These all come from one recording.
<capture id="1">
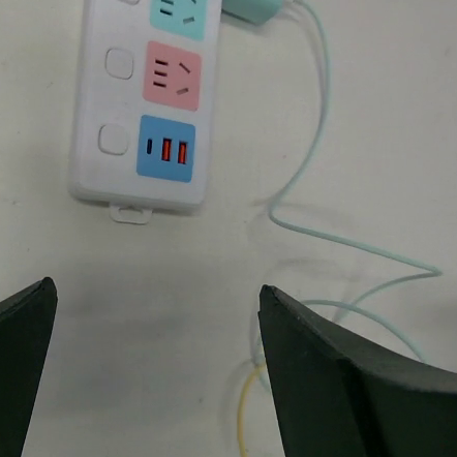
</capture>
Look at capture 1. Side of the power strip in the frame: left.
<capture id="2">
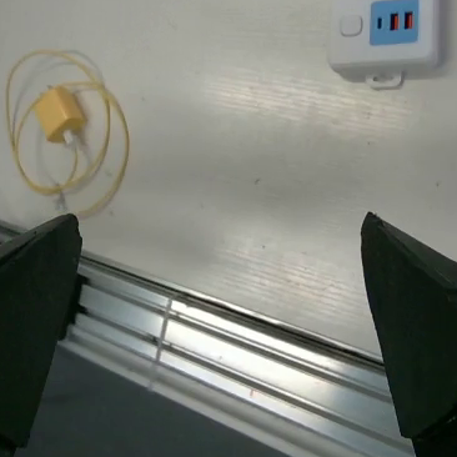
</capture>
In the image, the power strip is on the right.
